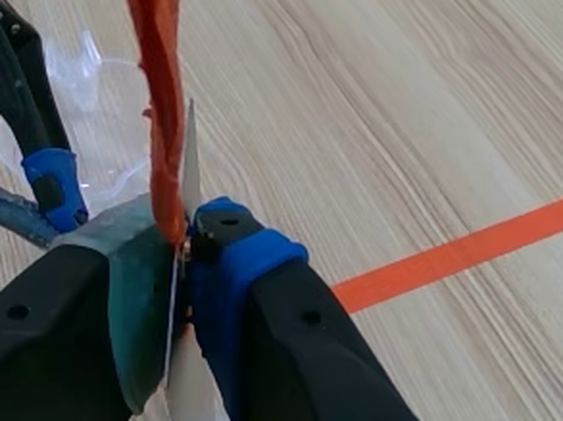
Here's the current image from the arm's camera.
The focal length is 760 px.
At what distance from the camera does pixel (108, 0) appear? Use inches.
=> About 22.8 inches.
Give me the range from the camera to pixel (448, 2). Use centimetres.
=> About 57.2 centimetres.
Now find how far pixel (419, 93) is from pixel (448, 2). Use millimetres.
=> About 101 millimetres.
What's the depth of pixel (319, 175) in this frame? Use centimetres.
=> About 47.5 centimetres.
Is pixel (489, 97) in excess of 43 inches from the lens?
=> No.
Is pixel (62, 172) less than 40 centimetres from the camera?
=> Yes.
